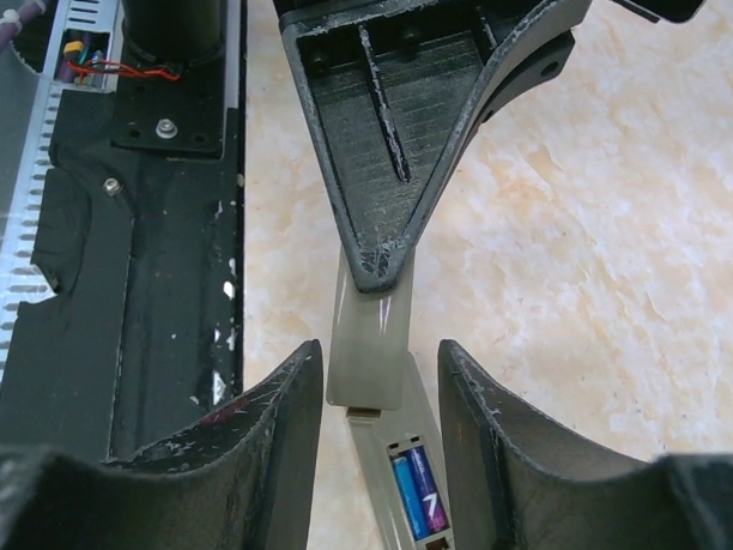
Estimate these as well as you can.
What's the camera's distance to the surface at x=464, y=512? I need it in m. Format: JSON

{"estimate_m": 0.096}

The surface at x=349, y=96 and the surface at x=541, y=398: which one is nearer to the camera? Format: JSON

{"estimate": "surface at x=349, y=96"}

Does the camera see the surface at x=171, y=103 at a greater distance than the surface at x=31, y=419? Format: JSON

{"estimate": true}

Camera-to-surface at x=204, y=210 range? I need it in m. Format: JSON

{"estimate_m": 0.345}

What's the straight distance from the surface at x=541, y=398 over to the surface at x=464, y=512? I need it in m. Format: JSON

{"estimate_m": 0.264}

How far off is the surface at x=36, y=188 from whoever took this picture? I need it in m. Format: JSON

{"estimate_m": 0.323}

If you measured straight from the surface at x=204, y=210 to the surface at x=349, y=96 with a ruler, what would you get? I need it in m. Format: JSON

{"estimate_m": 0.205}

